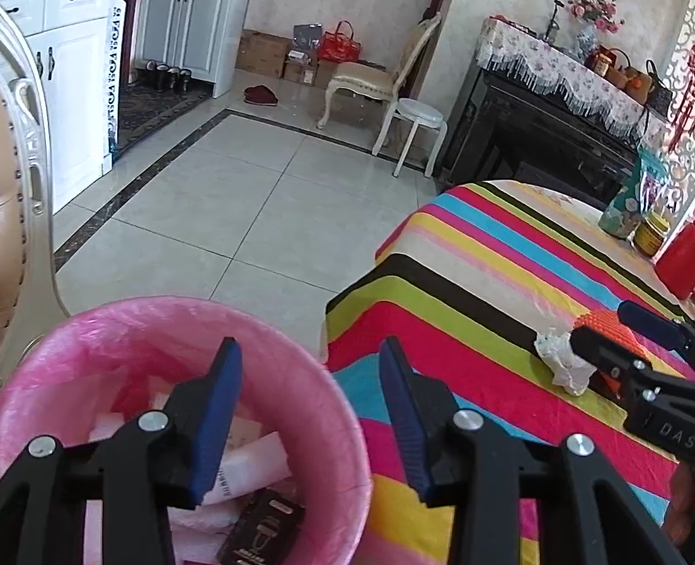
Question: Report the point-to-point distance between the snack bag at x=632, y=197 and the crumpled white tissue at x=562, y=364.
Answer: ~26.2in

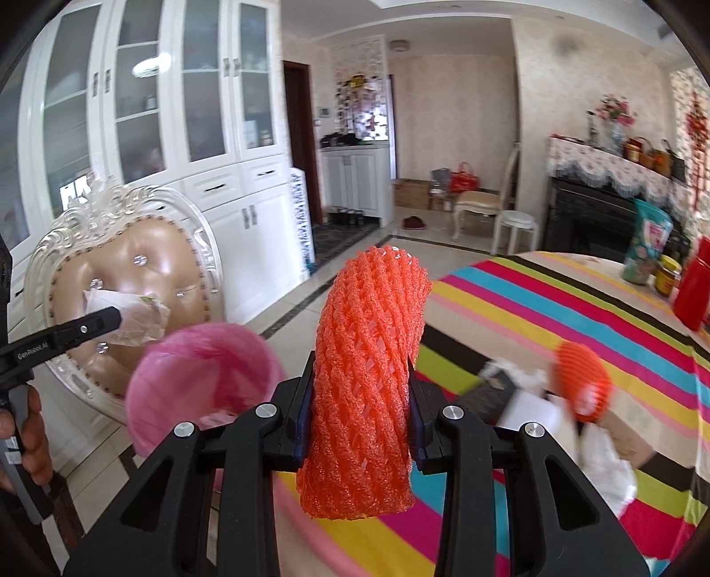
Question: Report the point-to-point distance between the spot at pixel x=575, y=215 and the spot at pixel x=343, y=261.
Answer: ~83.8in

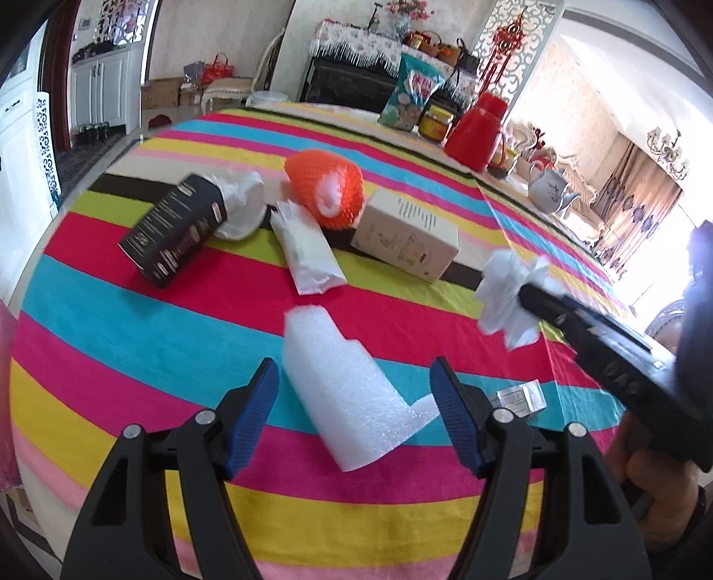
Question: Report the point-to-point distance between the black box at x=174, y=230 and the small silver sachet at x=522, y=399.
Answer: ~12.1in

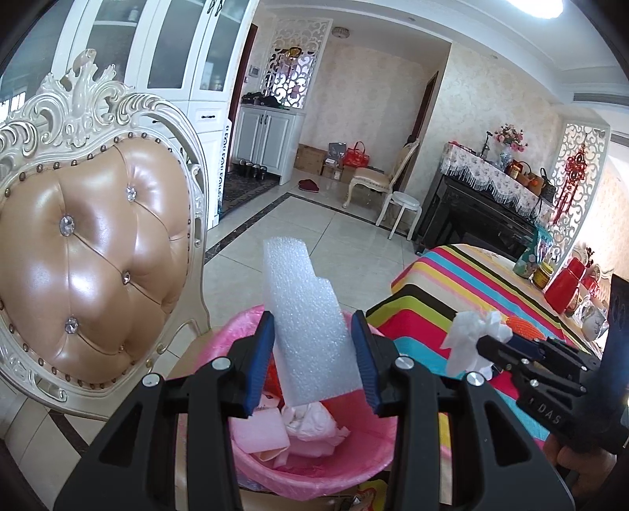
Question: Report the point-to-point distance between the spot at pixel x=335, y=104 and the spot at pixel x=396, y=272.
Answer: ~121.7in

